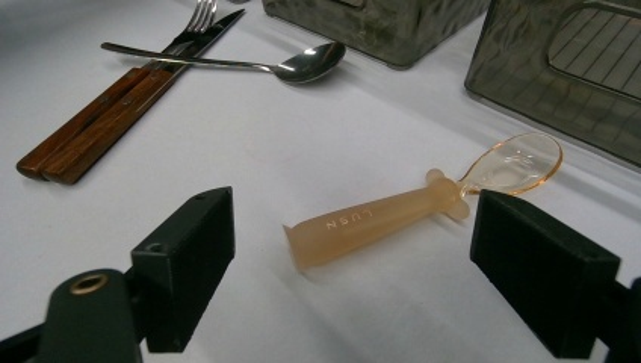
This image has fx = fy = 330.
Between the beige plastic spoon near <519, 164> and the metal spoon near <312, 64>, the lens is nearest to the beige plastic spoon.
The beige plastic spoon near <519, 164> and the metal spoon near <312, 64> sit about 13 centimeters from each other.
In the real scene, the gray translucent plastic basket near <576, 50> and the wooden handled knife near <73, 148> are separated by 32 centimeters, point to point.
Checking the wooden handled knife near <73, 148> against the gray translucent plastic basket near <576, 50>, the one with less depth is the wooden handled knife.
